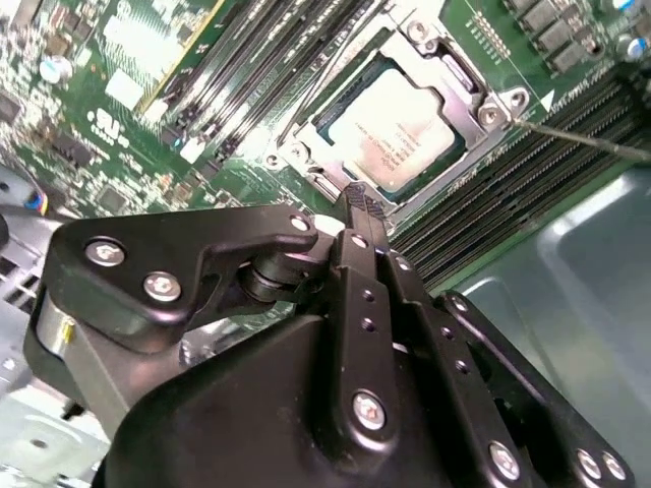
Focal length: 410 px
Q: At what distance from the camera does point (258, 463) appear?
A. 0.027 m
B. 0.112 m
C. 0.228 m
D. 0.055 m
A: D
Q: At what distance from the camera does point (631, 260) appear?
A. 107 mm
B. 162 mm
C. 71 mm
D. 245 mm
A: B
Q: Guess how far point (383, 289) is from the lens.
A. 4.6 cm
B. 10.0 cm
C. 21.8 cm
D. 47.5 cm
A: B
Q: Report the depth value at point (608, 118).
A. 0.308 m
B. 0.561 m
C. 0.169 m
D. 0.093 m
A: C
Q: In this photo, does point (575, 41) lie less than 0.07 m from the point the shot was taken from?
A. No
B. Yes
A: A
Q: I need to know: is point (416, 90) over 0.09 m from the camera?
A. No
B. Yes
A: B
